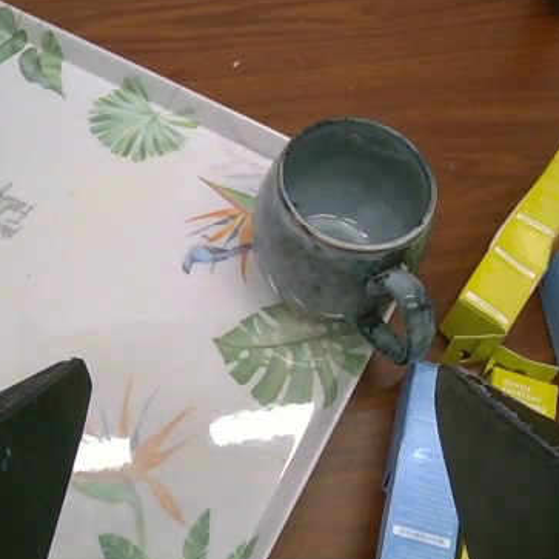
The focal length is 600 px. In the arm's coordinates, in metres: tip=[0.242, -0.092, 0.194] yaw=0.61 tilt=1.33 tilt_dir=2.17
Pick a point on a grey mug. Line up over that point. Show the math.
Grey mug: at (347, 200)
Going straight down, the gripper lands at: (253, 492)
Gap right in the picture ~ 0.051 m
Gap up in the picture ~ 0.162 m
Picture right, in the arm's axes = (cos(yaw), sin(yaw)) = (cos(0.61), sin(0.61)) = (0.820, 0.573)
Picture up, in the arm's axes = (-sin(yaw), cos(yaw)) = (-0.573, 0.820)
Move = gap right * picture right + gap up * picture up = 0.051 * (0.820, 0.573) + 0.162 * (-0.573, 0.820) = (-0.051, 0.162) m
Goal = tip + move = (0.242, -0.092) + (-0.051, 0.162) = (0.191, 0.070) m
Distance to move = sqrt((-0.051)**2 + 0.162**2) = 0.170 m
Already lined up (within 0.02 m)? 0.170 >= 0.02, so no
